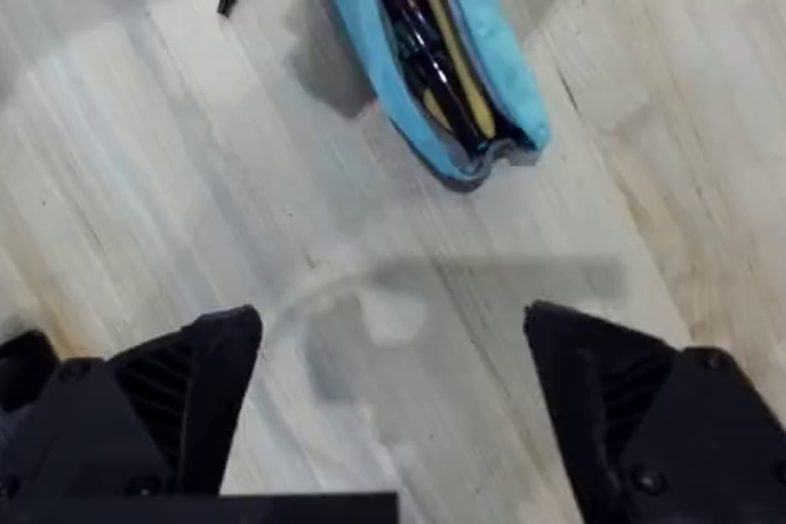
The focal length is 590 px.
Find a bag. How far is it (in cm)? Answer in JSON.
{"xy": [436, 48], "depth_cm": 35.5}
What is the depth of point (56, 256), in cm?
41.8
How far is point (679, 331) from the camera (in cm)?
40.5
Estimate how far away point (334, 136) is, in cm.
40.3
